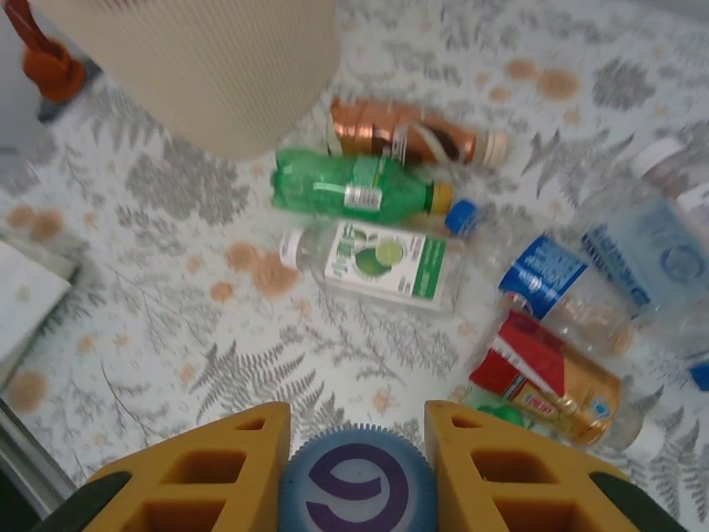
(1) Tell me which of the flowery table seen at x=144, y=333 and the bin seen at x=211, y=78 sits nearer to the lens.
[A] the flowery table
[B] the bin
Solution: B
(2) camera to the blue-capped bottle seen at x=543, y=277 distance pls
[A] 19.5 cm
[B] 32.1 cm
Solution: B
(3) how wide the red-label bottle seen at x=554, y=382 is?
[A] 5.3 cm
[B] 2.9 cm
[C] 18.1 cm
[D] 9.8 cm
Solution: A
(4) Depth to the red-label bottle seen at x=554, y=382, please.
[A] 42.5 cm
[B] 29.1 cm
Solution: B
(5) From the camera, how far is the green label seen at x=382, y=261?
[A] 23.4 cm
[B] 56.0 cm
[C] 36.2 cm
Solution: C
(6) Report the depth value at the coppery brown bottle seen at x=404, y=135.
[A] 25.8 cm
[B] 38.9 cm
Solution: B
